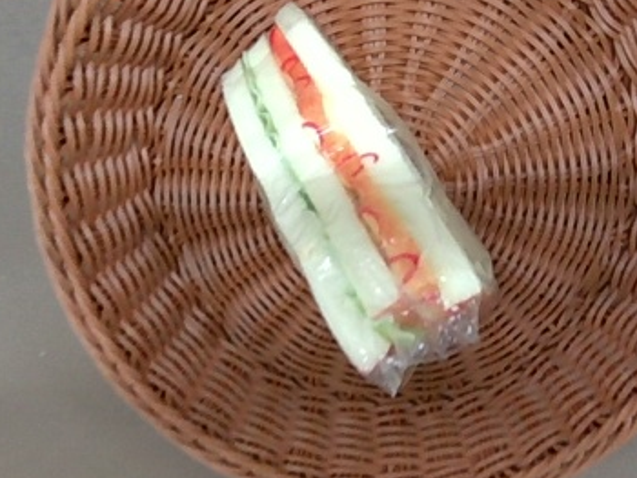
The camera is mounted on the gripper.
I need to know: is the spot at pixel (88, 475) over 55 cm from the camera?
No.

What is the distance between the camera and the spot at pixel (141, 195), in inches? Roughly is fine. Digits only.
13

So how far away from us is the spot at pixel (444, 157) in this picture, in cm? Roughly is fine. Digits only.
31

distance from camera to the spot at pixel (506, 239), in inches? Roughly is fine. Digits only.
13

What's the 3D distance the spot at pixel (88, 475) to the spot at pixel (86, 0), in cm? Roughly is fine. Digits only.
25

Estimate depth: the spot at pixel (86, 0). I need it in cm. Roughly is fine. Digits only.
27

